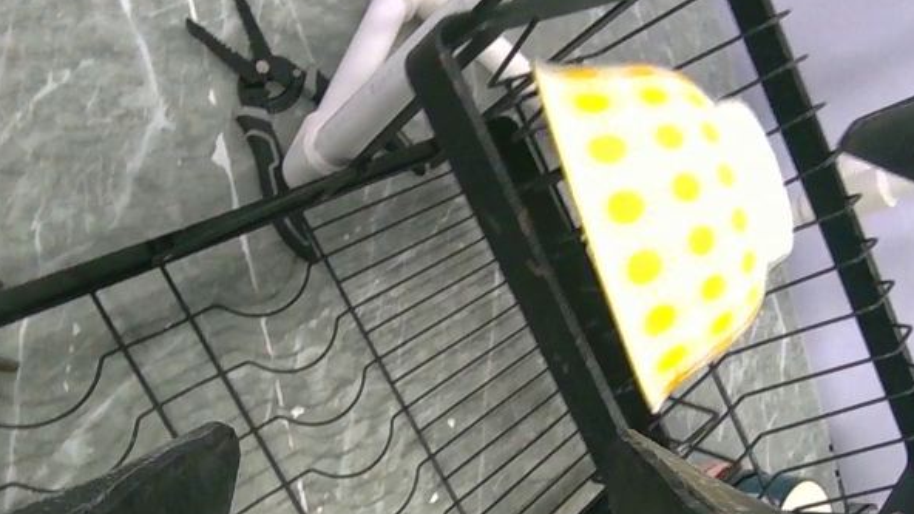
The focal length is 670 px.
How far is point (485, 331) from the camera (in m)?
0.495
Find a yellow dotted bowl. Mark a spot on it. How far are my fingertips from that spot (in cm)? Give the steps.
Where the fingertips would meet: pixel (418, 437), depth ≈ 14.9 cm
Yellow dotted bowl: pixel (667, 155), depth ≈ 17.3 cm
Ahead = object depth − fingertip depth = 17.3 − 14.9 = 2.4 cm
Right of the fingertips ≈ 6.4 cm
Down from the fingertips ≈ -7.1 cm
Distance = √(ahead² + right² + down²) = √(2.4² + 6.4² + (-7.1)²) = 9.9 cm
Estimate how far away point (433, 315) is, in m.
0.473
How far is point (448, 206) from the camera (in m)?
0.495
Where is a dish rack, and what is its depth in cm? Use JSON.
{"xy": [459, 389], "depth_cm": 47.4}
